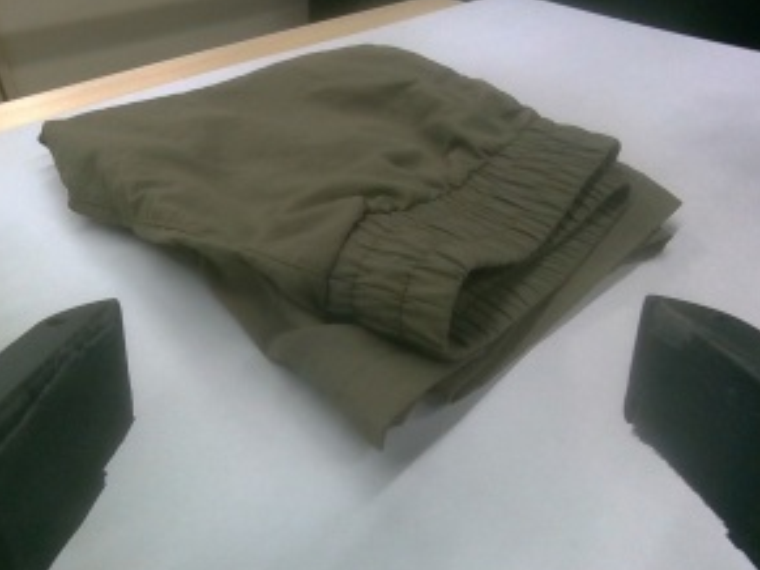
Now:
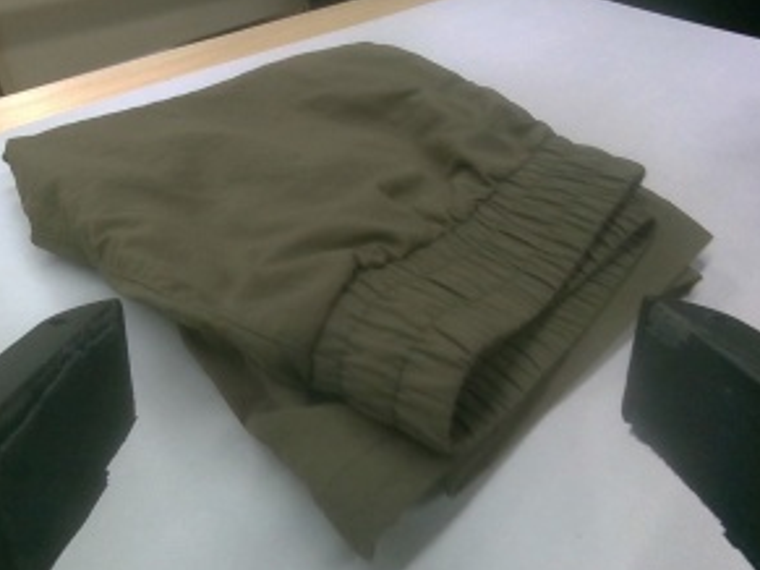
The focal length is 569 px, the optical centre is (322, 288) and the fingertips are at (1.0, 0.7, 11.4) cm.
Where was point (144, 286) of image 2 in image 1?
[178, 230]
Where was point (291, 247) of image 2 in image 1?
[307, 198]
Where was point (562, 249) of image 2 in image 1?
[546, 209]
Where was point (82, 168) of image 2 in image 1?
[116, 141]
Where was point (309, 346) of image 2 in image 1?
[326, 272]
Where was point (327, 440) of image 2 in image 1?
[342, 348]
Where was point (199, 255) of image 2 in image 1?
[224, 210]
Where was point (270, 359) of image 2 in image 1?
[291, 284]
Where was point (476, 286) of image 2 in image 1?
[470, 232]
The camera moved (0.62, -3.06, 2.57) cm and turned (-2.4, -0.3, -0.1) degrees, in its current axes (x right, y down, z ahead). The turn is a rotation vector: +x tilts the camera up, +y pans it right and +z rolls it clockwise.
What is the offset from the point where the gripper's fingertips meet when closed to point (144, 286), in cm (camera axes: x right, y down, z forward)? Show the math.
In image 1: (178, 230)
Lens distortion: small
With the camera's turn undone = (178, 230) rotated by (2.4, 0.3, 0.1) degrees = (181, 206)
Disparity in y = 206 - 286 = -80 px
Pixels from centre = 206 - 288 = -82 px
Depth = (focal length * move down - pixels from centre * move ahead) / disparity = (569 * (-3.06) - (-82) * 2.57) / (-80) = (-1741.14 - (-210.74)) / (-80) = -1530.4 / (-80) = 19.1 cm
Right of the camera = (x - centre x) * depth / focal length = (144 - 322) * 19.1 / 569 = -6.0 cm
Down from the camera = (y - centre y) * depth / focal length = (286 - 288) * 19.1 / 569 = -0.1 cm
From the fingertips = (right, down, depth) - fingertips = (-6.0, -0.1, 19.1) - (1.0, 0.7, 11.4) = (-7.0, -0.8, 7.7) cm
Between the fingers? no
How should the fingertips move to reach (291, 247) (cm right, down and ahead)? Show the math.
In image 1: (307, 198)
Lens distortion: small
With the camera's turn undone = (307, 198) rotated by (2.4, 0.3, 0.1) degrees = (310, 173)
Disparity in y = 173 - 247 = -74 px
Pixels from centre = 173 - 288 = -115 px
Depth = (focal length * move down - pixels from centre * move ahead) / disparity = (569 * (-3.06) - (-115) * 2.57) / (-74) = (-1741.14 - (-295.55)) / (-74) = -1445.59 / (-74) = 19.5 cm
Right of the camera = (x - centre x) * depth / focal length = (291 - 322) * 19.5 / 569 = -1.1 cm
Down from the camera = (y - centre y) * depth / focal length = (247 - 288) * 19.5 / 569 = -1.4 cm
From the fingertips = (right, down, depth) - fingertips = (-1.1, -1.4, 19.5) - (1.0, 0.7, 11.4) = (-2.1, -2.1, 8.1) cm
Between the fingers? no
